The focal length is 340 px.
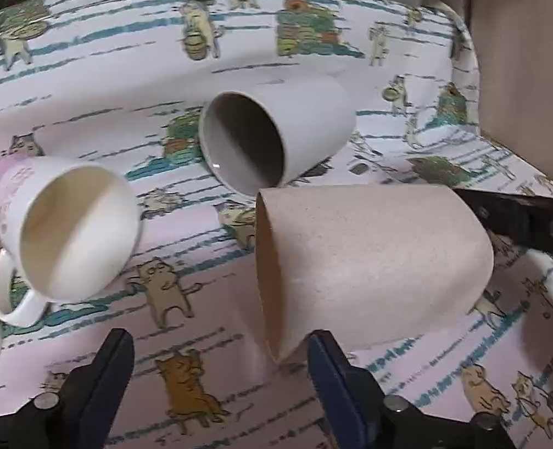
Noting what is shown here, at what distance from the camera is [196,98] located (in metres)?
0.246

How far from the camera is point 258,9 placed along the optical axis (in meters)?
0.233

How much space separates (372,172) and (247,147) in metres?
0.111

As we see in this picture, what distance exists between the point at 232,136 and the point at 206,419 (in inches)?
8.35

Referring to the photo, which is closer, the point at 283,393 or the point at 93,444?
the point at 93,444

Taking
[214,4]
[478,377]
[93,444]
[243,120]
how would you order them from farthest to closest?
[243,120] > [214,4] > [478,377] > [93,444]

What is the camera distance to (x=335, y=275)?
0.118m

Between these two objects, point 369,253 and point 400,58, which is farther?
point 400,58

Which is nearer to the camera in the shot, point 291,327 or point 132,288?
point 291,327

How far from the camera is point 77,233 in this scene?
201 mm

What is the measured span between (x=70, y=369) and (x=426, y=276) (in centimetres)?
17.3

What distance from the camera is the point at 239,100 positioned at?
0.237 metres

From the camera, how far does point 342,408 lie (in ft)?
0.265

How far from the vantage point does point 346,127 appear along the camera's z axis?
0.889 feet

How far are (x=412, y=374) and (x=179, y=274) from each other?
0.469 feet

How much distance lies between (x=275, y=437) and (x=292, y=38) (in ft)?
0.936

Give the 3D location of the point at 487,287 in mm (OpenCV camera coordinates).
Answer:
(146, 39, 195)

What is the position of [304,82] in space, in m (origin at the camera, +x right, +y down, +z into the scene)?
(0.025, -0.111, 0.248)

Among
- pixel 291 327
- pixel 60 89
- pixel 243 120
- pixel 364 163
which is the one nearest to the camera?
pixel 291 327

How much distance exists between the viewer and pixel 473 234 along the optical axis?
136 millimetres

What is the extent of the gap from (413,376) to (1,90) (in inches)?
11.76

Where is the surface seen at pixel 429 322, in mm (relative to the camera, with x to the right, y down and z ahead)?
(74, 44, 143)

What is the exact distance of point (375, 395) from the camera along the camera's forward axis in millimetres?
80
